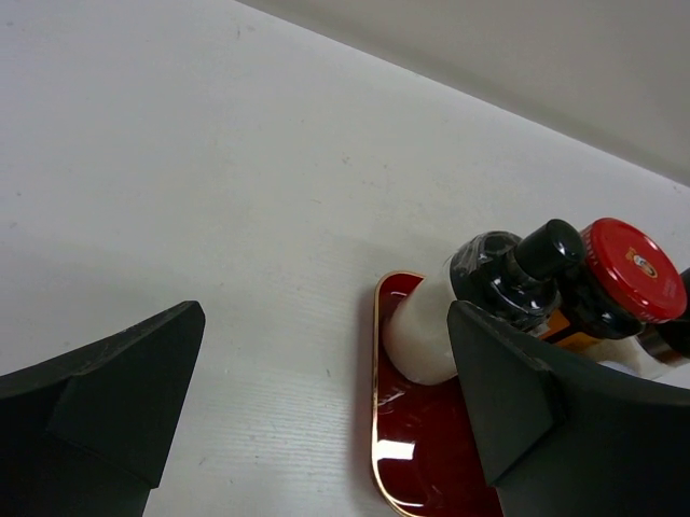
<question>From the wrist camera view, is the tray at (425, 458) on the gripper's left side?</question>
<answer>no</answer>
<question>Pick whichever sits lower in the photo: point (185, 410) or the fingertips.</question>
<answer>point (185, 410)</answer>
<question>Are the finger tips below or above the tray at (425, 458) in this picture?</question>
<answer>above</answer>
